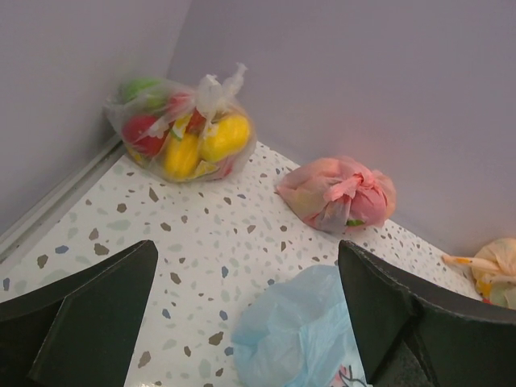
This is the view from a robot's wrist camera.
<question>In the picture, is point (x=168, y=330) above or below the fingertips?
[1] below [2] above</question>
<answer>[1] below</answer>
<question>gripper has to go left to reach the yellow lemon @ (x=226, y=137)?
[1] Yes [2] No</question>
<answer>[1] Yes</answer>
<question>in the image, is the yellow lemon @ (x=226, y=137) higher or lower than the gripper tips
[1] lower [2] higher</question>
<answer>[2] higher</answer>
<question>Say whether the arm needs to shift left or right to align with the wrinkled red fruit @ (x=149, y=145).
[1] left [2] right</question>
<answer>[1] left</answer>
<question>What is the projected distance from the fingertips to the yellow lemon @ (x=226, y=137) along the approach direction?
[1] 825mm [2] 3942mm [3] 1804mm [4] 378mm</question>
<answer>[4] 378mm</answer>
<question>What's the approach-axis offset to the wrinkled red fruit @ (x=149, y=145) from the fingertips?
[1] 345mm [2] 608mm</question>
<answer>[1] 345mm</answer>
